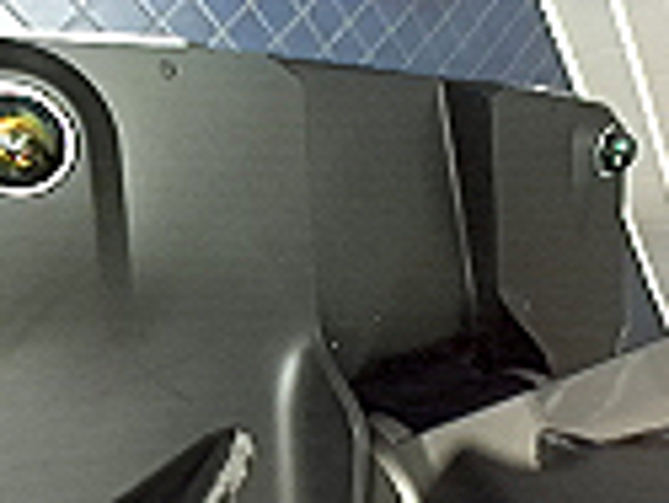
closer: the surface at (371, 307) or the surface at (580, 200) = the surface at (371, 307)
sensor-to-surface at (462, 222) distance = 464 millimeters
the surface at (297, 334) distance to camera = 321 millimeters
measured depth of the surface at (441, 88) = 464 millimeters
the surface at (227, 302) depth (from camera) = 294 millimeters
straight-line distance the surface at (462, 222) to the surface at (441, 88) = 128 millimeters
